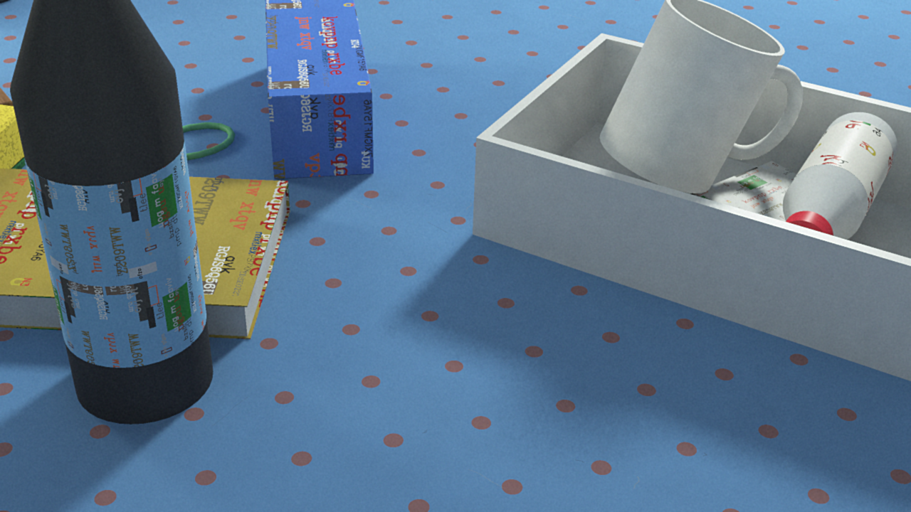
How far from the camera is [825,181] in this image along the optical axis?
2.282 ft

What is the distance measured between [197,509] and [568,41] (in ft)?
2.057

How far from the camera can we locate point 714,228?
0.673m

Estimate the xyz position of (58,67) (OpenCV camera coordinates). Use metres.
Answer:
(-0.176, -0.084, 0.502)

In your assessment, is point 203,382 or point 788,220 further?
point 788,220

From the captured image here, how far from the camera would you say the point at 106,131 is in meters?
0.512

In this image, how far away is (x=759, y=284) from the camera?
26.64 inches

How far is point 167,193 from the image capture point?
55.0 cm

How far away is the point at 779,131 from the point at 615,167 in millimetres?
127

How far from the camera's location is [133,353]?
0.584m

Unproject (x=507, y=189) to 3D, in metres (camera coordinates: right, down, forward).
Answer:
(0.034, -0.044, 0.739)

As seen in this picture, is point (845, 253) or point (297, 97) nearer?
point (845, 253)

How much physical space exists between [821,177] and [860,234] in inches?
4.05

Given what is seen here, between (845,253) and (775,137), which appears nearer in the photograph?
(845,253)

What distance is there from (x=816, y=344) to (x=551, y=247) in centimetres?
17.7

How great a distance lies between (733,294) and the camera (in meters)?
0.690

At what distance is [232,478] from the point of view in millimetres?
579
